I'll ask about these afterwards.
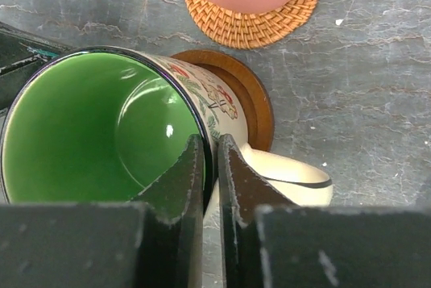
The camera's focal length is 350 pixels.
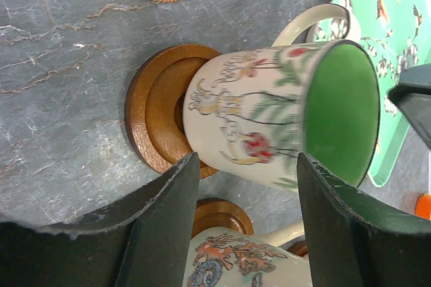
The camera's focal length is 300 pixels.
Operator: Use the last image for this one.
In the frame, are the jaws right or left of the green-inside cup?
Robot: left
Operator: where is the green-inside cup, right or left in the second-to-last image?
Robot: left
